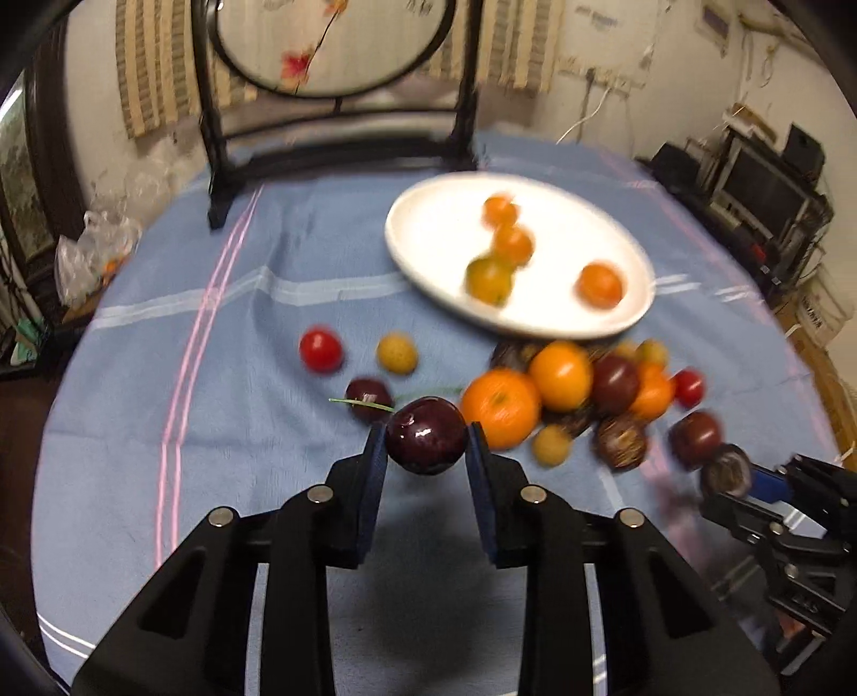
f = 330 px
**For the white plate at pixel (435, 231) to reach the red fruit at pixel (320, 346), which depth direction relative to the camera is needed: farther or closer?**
Closer.

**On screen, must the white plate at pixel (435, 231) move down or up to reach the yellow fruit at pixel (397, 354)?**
Down.

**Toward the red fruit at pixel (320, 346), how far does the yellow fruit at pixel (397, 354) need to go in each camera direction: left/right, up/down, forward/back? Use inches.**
Left 1.9 inches / up 0.2 inches / back 0.3 inches.

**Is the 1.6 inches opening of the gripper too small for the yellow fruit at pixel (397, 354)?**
No.

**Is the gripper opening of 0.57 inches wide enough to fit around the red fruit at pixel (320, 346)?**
No.

